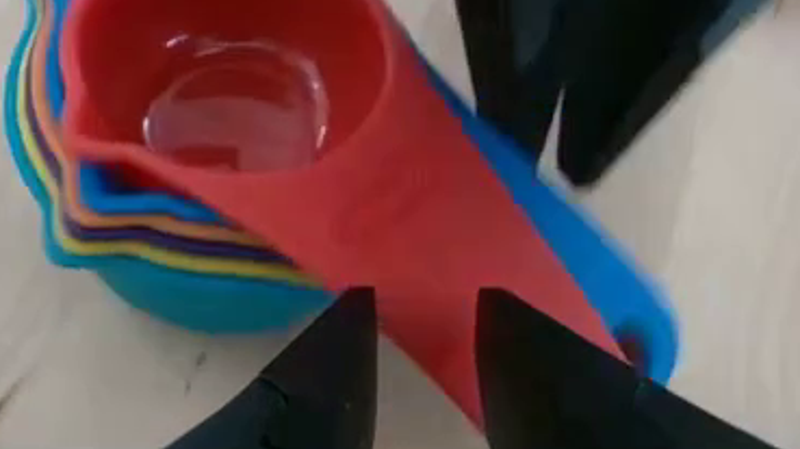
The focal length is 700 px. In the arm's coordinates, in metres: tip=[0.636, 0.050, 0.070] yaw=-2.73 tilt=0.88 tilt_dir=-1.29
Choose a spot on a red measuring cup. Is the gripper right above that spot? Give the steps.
Red measuring cup: pixel (239, 50)
Going straight down, the gripper lands at: (422, 333)
Offset right in the image ≈ -0.034 m
Offset up in the image ≈ 0.066 m
Image right, in the arm's axes = (cos(yaw), sin(yaw)) = (cos(-2.73), sin(-2.73)) = (-0.916, -0.400)
Image up, in the arm's axes = (-sin(yaw), cos(yaw)) = (0.400, -0.916)
Move = offset right × image right + offset up × image up = -0.034 × (-0.916, -0.400) + 0.066 × (0.400, -0.916) = (0.058, -0.047) m
New position = tip + move = (0.636, 0.050) + (0.058, -0.047) = (0.694, 0.003) m
Distance to move = √(0.058² + (-0.047)²) = 0.075 m
Lined up (within 0.02 m)? 0.075 ≥ 0.02, so no
